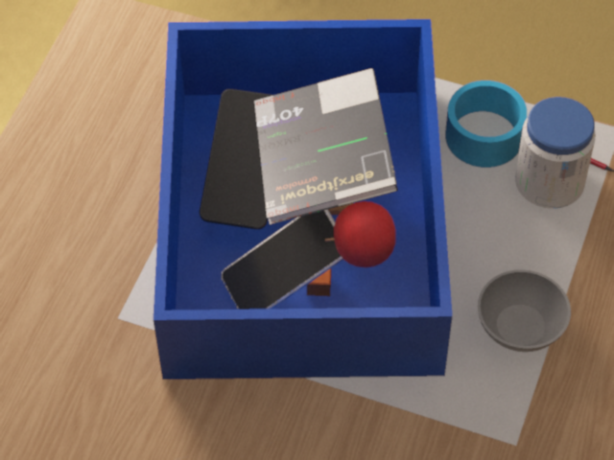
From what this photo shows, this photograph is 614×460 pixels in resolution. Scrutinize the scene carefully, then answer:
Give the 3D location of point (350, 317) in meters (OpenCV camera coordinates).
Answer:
(0.044, 0.088, 1.632)

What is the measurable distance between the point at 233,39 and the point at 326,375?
0.41 metres

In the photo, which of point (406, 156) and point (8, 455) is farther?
point (406, 156)

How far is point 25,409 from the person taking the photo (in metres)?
1.71

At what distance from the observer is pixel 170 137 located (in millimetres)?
1765

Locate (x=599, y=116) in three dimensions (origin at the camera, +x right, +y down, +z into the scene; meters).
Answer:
(0.560, -0.218, 3.123)

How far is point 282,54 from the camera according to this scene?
1891mm

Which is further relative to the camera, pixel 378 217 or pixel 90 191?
pixel 90 191

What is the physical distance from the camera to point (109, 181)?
74.06 inches

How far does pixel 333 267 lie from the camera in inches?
71.12

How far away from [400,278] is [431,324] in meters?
0.16

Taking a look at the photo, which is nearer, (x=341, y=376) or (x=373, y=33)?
(x=341, y=376)

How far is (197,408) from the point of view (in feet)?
5.61

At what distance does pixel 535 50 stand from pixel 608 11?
18.5 centimetres

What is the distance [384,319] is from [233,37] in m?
0.42

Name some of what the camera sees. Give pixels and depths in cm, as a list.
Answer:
- book (323, 147): 174.5 cm

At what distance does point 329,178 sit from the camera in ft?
5.59

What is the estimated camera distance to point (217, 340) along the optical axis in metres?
1.67
